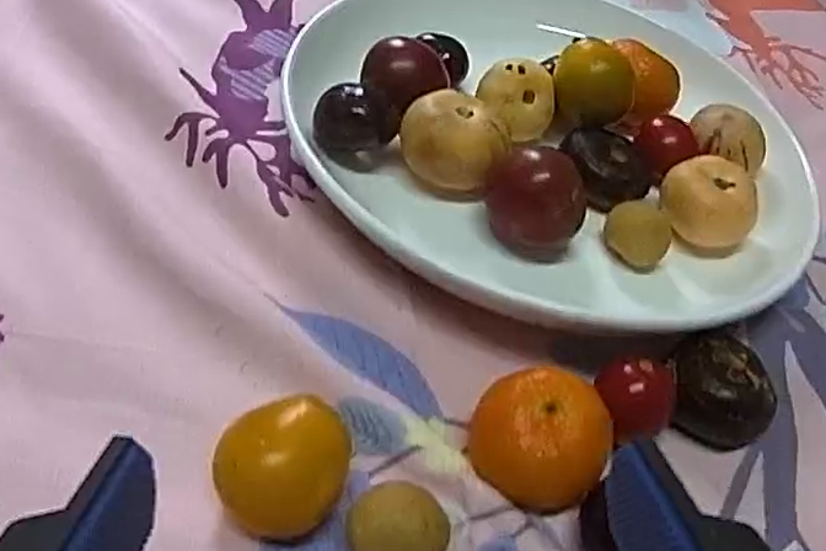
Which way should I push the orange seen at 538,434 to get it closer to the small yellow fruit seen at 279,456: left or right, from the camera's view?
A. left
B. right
A. left

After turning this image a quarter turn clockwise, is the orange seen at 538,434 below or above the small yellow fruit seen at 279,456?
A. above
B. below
B. below

